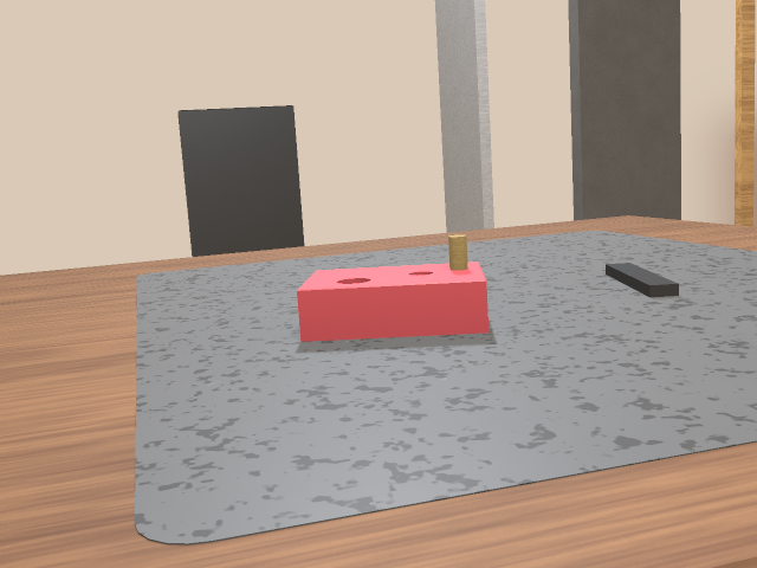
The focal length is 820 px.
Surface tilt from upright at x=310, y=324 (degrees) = 0
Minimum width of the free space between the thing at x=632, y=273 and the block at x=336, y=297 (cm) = 8
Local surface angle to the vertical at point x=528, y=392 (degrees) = 90
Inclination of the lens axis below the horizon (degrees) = 9
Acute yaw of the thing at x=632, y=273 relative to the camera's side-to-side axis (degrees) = 90
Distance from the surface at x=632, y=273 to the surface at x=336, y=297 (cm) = 17
